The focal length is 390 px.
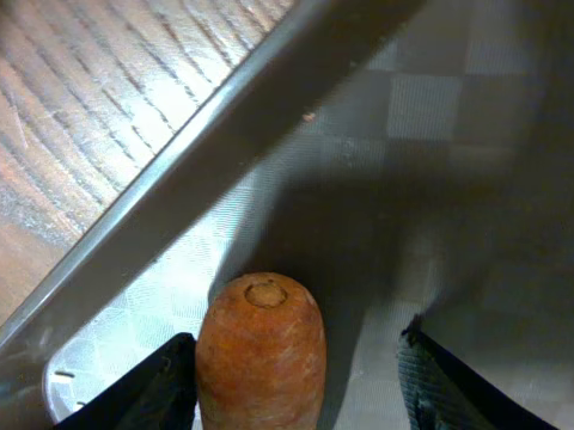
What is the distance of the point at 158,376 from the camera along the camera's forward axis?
72mm

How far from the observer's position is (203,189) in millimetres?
87

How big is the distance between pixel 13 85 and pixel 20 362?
84 millimetres

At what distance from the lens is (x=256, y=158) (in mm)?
82

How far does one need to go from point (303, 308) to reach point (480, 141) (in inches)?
1.93

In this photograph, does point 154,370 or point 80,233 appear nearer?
point 154,370

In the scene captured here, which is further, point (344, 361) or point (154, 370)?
point (344, 361)

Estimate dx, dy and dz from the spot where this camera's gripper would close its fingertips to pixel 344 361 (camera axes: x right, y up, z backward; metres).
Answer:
(0.014, -0.004, -0.005)

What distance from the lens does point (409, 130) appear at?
75 mm

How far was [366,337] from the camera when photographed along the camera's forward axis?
96 mm

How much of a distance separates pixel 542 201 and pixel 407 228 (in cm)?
2.7

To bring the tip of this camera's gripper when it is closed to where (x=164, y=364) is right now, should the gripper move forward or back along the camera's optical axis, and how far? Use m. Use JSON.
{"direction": "back", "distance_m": 0.020}

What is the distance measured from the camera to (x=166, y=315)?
105mm

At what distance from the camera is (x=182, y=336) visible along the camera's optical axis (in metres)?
0.09

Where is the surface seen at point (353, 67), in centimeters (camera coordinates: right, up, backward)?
(1.2, 2.8, -7.2)

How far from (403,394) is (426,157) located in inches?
2.36

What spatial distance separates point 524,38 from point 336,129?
1.41 inches

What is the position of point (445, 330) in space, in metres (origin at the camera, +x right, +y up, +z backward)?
(0.038, -0.027, -0.091)

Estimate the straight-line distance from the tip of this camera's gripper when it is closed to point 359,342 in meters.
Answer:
0.02

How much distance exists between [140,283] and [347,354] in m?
0.06

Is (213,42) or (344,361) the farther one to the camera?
(344,361)

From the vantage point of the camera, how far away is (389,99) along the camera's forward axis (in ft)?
0.24

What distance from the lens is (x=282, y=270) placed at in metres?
0.09

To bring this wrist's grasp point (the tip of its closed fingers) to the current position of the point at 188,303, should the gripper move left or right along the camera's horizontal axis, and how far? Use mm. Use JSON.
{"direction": "left", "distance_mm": 27}

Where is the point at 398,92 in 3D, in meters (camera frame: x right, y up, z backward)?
(0.021, 0.023, -0.072)
